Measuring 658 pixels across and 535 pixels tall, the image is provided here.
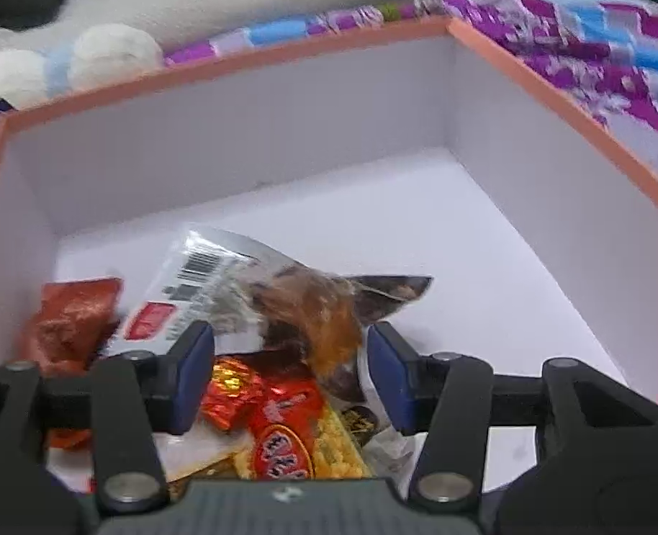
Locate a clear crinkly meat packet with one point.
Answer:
(281, 293)

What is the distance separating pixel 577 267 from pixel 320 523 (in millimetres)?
303

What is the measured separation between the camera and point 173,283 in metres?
0.342

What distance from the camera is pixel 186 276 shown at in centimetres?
34.6

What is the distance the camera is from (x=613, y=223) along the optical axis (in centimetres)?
26.6

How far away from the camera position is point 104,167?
14.28 inches

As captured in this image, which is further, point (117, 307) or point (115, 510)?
point (117, 307)

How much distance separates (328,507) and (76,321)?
0.906 ft

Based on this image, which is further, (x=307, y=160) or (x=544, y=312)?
(x=307, y=160)

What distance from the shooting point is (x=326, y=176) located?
42.5 centimetres

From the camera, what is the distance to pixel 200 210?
407mm

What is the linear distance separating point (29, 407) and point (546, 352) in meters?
0.296

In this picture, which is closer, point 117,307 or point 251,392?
point 251,392

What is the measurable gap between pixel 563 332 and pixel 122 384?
11.60 inches

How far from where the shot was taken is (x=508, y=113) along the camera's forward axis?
0.335 metres

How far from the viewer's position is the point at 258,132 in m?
0.383

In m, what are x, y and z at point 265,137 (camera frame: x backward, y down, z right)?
(-0.389, -0.097, -0.047)

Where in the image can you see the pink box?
(522,204)

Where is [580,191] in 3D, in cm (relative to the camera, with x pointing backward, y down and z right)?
(-28.8, -4.1, 14.9)
